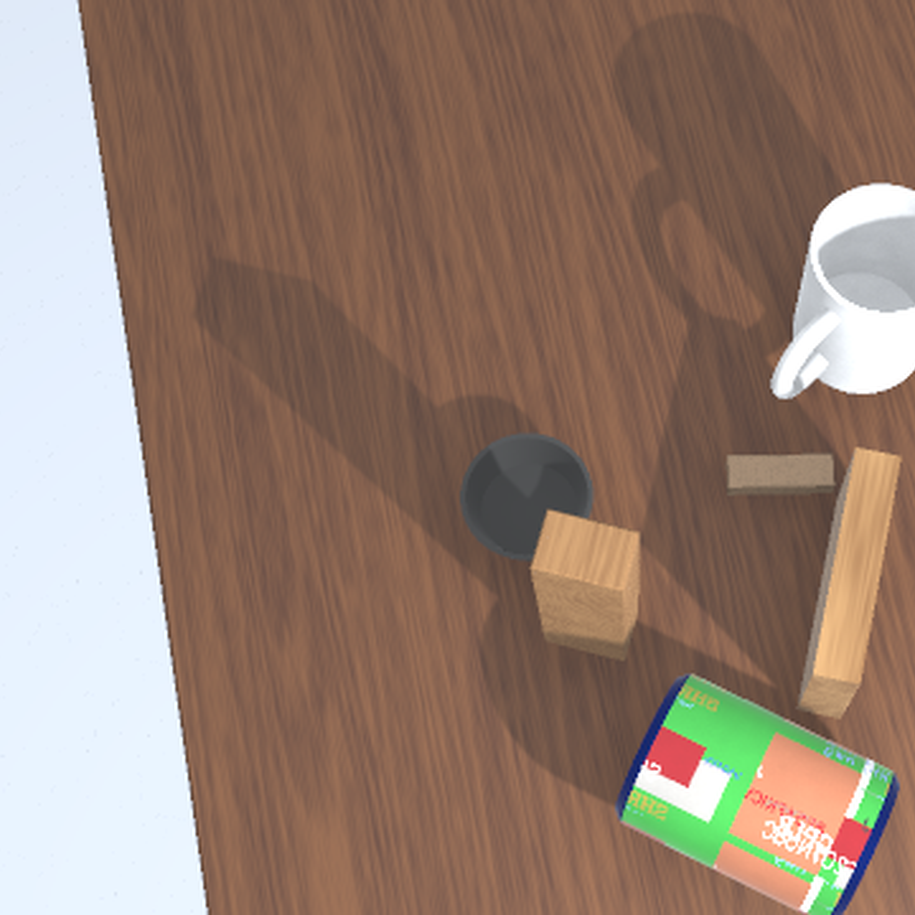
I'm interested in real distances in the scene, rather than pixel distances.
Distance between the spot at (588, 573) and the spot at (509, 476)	0.16m
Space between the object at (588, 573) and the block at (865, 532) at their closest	0.08m
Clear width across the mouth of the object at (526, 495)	0.06m
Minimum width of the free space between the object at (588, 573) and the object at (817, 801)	0.03m
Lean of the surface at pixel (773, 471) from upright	89 deg
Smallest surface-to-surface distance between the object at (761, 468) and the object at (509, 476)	0.07m
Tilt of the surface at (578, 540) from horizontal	0 deg
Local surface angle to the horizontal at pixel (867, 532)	0 deg
